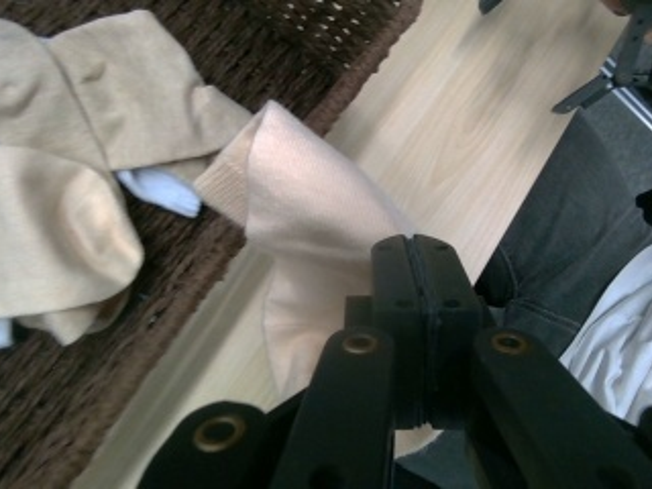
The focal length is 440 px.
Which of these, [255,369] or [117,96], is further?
[255,369]

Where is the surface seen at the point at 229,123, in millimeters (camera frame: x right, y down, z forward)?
(-55, -70, 259)

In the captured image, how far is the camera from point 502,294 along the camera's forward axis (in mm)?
476

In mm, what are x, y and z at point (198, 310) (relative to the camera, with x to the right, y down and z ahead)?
(-77, 40, 277)

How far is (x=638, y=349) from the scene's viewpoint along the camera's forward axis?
0.35 m

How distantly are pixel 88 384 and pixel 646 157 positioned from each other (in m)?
1.44

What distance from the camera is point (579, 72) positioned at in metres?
0.37

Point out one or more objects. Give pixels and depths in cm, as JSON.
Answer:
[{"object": "pale sock", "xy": [312, 235], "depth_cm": 13.3}]

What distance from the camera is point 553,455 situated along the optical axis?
48 mm

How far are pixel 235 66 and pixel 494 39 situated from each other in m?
0.21

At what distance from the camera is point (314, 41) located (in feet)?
0.90

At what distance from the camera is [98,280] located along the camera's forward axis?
0.23 m

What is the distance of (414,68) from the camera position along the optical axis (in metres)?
0.33

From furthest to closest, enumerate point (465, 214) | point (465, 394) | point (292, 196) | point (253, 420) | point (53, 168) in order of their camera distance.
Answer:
point (465, 214) → point (53, 168) → point (292, 196) → point (465, 394) → point (253, 420)

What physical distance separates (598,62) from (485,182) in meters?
0.17

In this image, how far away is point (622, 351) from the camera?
364 millimetres

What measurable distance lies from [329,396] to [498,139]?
12.98 inches

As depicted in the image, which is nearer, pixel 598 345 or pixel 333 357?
pixel 333 357
